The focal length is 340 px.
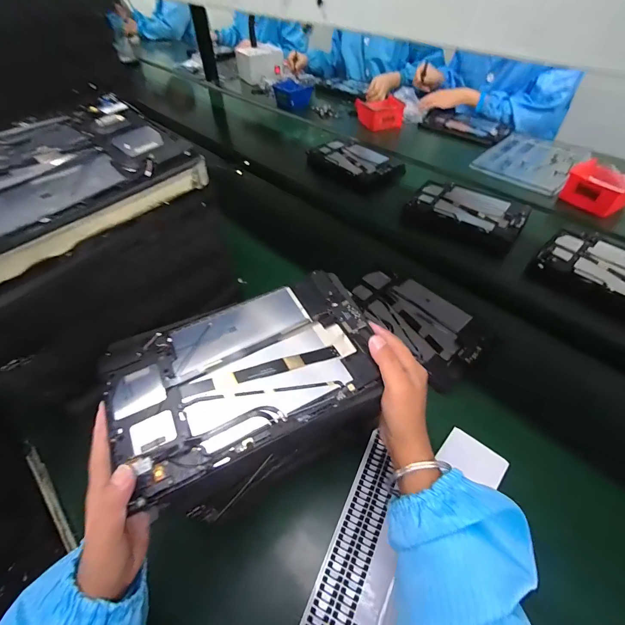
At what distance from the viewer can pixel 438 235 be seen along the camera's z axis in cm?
82.7

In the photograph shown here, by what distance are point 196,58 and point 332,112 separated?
89.8cm

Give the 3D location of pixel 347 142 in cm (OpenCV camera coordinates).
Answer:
(10.4, -49.9, 99.7)

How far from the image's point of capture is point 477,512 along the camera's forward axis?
0.250m

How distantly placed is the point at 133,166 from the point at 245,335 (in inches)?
7.00

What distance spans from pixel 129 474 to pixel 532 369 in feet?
2.376

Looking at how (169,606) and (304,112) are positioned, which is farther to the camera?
(304,112)

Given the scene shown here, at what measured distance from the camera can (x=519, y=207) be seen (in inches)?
29.62

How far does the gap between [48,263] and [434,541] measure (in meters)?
0.359

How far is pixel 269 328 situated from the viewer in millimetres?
337

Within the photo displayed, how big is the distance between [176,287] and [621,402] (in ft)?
2.236

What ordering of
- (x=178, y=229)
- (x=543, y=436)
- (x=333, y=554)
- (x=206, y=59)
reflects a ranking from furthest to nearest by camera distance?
(x=206, y=59), (x=543, y=436), (x=333, y=554), (x=178, y=229)

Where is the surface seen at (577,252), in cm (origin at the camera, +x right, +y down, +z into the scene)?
(51.3, -11.6, 65.8)

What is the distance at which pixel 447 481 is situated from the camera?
26.8cm

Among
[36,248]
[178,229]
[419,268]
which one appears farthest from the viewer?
[419,268]

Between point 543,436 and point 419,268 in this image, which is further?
point 419,268

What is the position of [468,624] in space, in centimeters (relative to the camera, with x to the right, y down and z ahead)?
(10.1, 20.2, 22.0)

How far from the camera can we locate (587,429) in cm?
57.2

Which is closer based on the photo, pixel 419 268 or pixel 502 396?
pixel 502 396

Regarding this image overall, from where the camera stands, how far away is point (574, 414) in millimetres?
600

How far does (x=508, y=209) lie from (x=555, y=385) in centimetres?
38.0

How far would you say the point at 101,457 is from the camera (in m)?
0.270

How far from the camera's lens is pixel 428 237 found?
2.775ft
